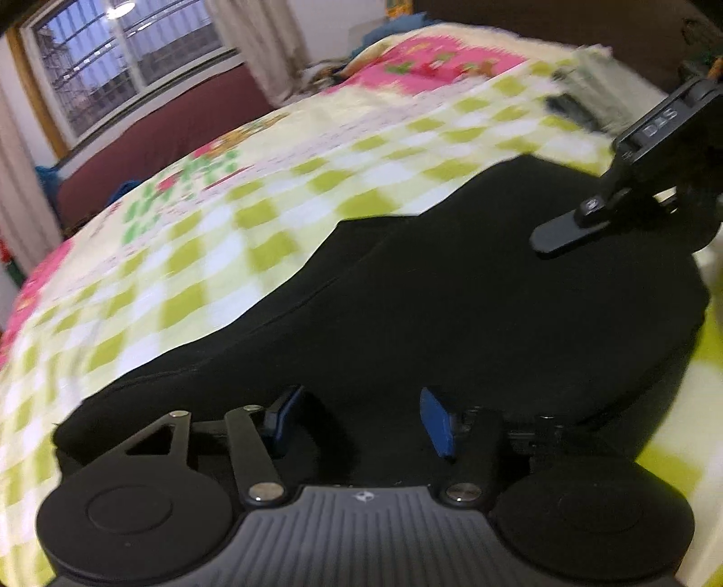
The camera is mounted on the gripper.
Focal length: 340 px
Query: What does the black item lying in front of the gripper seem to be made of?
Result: Soft fabric
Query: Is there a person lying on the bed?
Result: No, nobody is lying on the bed.
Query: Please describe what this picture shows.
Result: A gripper with black parts is in front of a piece of dark cloth on a bed with a checked and floral cover, with another gripper-like device at the right and a barred window in the background.
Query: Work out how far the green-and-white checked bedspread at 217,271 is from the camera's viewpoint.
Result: about 0.32 m
